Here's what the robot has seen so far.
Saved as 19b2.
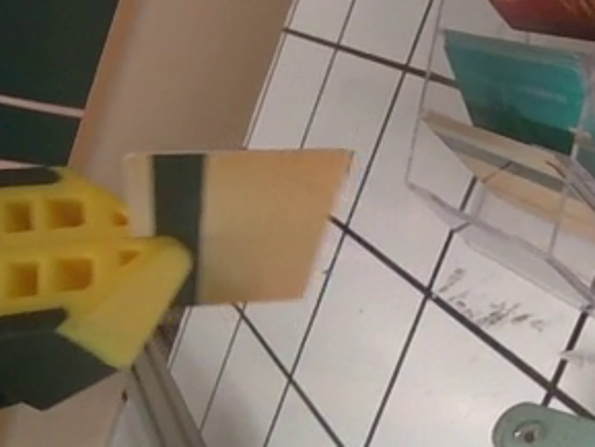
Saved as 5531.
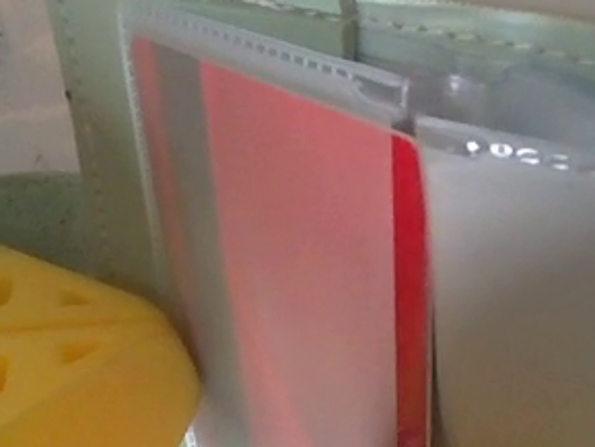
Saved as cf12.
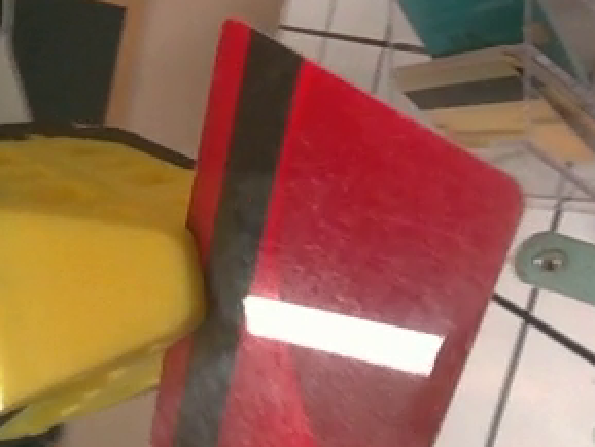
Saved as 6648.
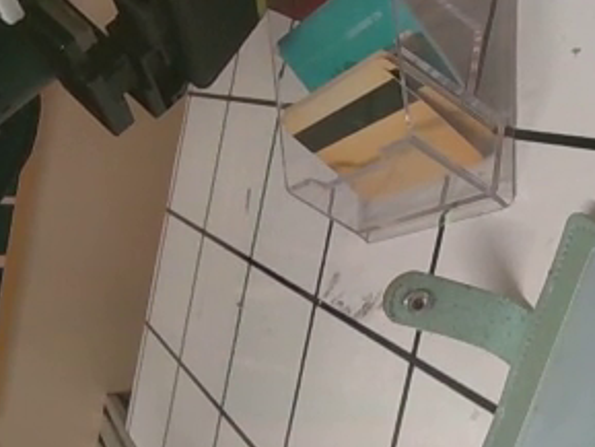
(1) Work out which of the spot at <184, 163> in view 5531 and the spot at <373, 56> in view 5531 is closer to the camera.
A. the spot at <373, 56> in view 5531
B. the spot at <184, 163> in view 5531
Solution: A
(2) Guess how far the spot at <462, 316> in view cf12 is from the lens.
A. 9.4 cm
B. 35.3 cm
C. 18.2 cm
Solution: A
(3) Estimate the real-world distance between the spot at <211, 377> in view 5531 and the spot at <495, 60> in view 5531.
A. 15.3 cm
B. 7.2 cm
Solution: B
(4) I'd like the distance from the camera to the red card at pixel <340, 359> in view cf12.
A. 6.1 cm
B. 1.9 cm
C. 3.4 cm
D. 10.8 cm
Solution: D
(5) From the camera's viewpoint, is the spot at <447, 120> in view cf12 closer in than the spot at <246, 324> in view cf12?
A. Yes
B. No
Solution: B
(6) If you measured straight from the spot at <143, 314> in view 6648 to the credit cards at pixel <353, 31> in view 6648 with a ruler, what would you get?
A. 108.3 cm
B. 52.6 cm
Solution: B
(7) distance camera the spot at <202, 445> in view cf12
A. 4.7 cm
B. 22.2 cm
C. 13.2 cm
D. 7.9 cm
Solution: C
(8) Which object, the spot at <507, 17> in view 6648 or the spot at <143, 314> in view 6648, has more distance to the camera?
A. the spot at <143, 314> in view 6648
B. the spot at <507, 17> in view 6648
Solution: A
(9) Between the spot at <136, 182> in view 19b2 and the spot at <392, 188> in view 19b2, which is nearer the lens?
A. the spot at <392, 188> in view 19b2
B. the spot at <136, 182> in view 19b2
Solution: B
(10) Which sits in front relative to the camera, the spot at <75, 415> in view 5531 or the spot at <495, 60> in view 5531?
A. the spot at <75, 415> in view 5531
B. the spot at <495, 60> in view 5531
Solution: B
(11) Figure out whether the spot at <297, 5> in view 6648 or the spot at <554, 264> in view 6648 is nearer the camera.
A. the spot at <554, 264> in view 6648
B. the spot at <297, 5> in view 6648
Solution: A
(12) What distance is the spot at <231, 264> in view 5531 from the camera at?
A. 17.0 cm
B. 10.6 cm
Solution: B
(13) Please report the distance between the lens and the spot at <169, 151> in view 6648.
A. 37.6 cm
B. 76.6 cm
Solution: B
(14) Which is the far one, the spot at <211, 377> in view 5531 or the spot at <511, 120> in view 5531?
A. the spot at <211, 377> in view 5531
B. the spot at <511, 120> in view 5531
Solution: A
